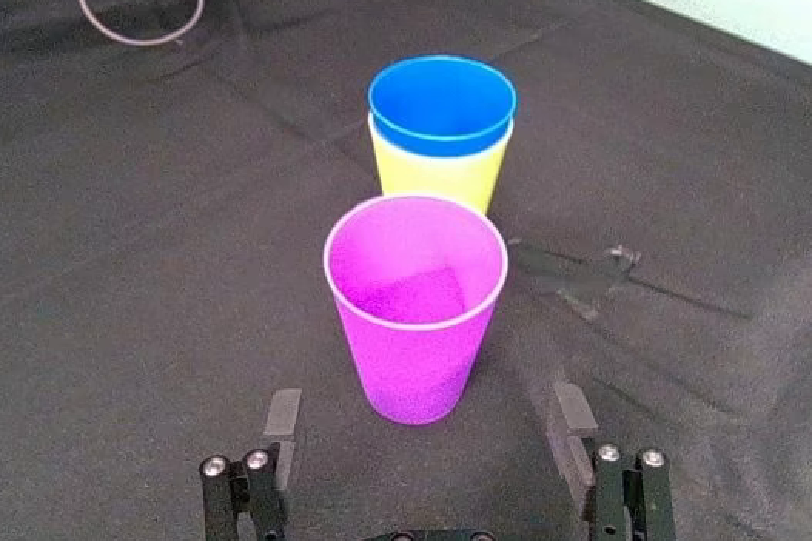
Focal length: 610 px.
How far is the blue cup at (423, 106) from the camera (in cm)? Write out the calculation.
Real span ≈ 6.4 cm
Edge pixels: (370, 106), (515, 106)
Span in pixels = 515 - 370 = 145 px
Depth = focal length * real span / span in pixels = 610 * 6.4 / 145 = 26.9 cm
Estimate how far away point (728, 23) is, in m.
0.75
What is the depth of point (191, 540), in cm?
22.1
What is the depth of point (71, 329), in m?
0.29
